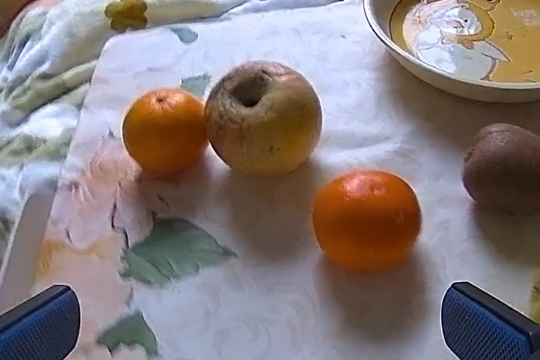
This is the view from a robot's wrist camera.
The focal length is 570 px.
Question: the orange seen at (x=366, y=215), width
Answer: 56mm.

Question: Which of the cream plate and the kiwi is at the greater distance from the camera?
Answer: The cream plate.

